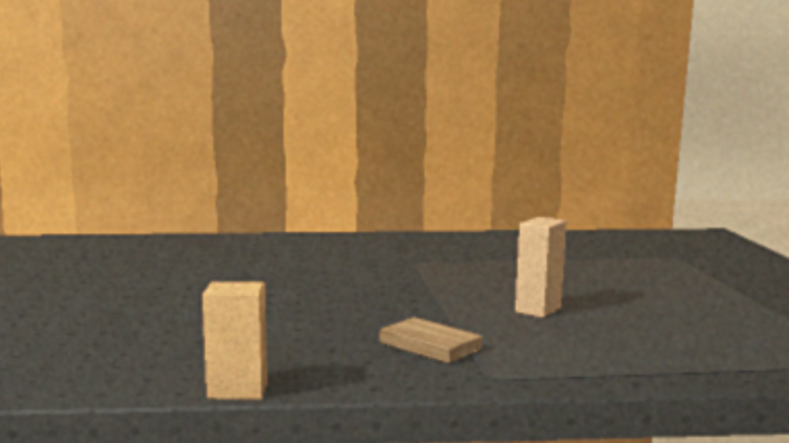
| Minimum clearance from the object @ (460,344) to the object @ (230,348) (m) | 0.110 m |
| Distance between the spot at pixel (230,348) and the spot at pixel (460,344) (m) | 0.170 m |
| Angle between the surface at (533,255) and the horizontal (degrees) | 90 deg |
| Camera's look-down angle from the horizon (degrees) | 12 deg |
